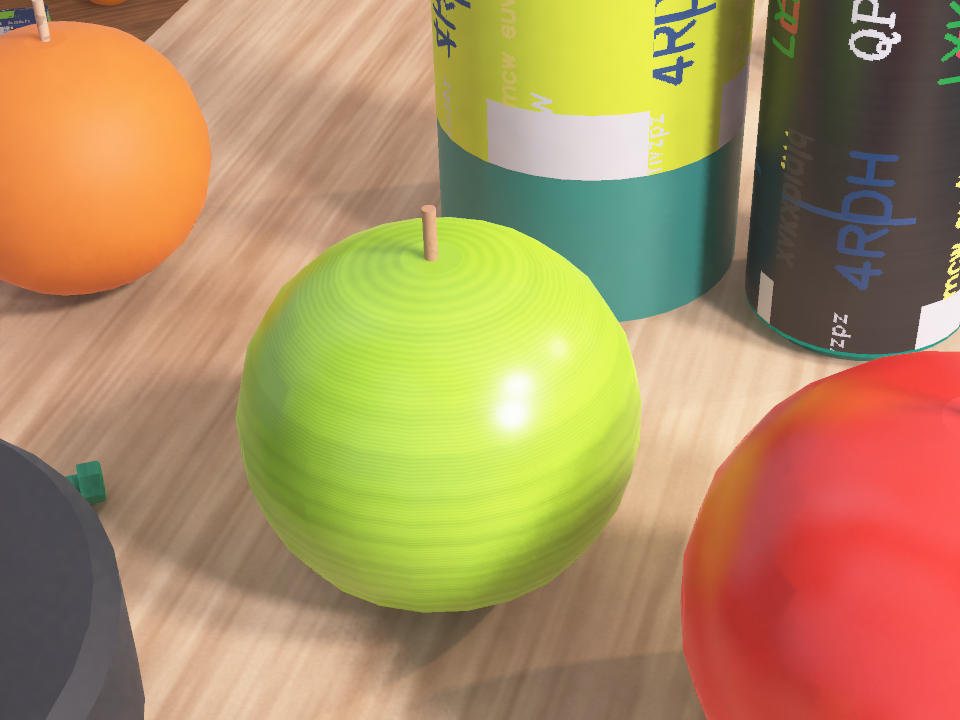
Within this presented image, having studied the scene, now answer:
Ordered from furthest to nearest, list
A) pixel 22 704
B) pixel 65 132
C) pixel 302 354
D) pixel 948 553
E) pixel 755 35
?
pixel 755 35, pixel 65 132, pixel 302 354, pixel 22 704, pixel 948 553

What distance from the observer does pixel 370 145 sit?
1.528 feet

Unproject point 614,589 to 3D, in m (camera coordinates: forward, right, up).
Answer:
(0.319, 0.027, -0.045)

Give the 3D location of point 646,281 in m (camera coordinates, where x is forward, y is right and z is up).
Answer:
(0.387, 0.040, 0.019)

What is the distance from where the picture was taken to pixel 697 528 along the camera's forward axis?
0.258 m

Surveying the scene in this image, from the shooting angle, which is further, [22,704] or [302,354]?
[302,354]

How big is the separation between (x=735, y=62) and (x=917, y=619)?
181 mm

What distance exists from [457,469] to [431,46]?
272 millimetres

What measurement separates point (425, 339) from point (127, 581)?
9.3cm

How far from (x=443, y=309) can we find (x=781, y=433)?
0.063m

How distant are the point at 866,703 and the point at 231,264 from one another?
0.780ft

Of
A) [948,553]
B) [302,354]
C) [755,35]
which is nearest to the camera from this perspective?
[948,553]

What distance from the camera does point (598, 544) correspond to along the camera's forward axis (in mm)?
330

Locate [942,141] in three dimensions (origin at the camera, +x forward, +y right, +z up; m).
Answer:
(0.339, 0.097, 0.046)

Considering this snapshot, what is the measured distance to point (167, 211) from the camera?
1.260 ft

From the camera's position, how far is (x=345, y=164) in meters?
0.457

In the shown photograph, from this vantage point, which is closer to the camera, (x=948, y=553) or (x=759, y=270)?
(x=948, y=553)

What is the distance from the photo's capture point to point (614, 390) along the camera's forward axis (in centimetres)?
28.8

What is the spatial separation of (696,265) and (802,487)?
0.162 m

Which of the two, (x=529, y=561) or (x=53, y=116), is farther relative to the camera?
(x=53, y=116)

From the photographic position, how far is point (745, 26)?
36.8 centimetres

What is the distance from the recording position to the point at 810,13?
332mm

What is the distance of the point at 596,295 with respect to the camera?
0.298 m
